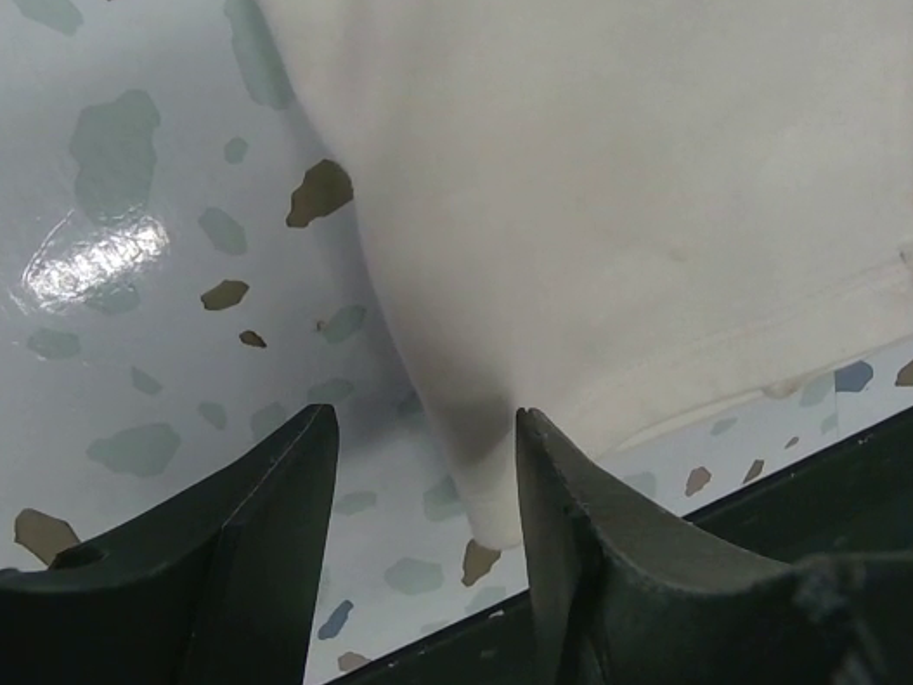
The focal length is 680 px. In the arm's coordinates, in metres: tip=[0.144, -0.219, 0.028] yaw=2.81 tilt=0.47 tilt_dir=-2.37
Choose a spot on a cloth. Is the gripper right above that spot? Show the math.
Cloth: at (667, 139)
Where the gripper would land: (409, 376)
Gap right in the picture ≈ 0.063 m
Gap up in the picture ≈ 0.054 m
Picture right, in the arm's axes = (cos(yaw), sin(yaw)) = (cos(2.81), sin(2.81)) = (-0.946, 0.326)
Picture up, in the arm's axes = (-sin(yaw), cos(yaw)) = (-0.326, -0.946)
Move = gap right · picture right + gap up · picture up = 0.063 · (-0.946, 0.326) + 0.054 · (-0.326, -0.946) = (-0.077, -0.031) m
New position = tip + move = (0.144, -0.219) + (-0.077, -0.031) = (0.067, -0.250) m
Length of the move = √((-0.077)² + (-0.031)²) = 0.083 m
Lined up (within 0.02 m)? 0.083 ≥ 0.02, so no
